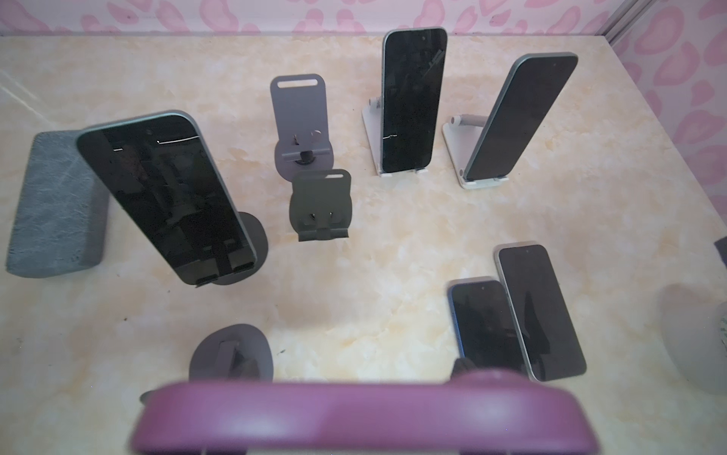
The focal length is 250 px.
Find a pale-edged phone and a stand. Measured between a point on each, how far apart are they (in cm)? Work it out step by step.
Pale-edged phone: at (415, 49), depth ≈ 26.5 cm
Stand: at (304, 150), depth ≈ 30.9 cm
Gap across the image ≈ 15.2 cm
Depth gap = 30.9 − 26.5 = 4.4 cm
Total distance = √(gap across the image² + depth gap²) = √(15.2² + 4.4²) = 15.8 cm
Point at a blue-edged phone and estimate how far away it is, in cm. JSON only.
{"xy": [483, 321], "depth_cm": 30.0}
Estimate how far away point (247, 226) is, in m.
0.318
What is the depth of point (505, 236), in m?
0.350
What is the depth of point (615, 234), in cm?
36.9
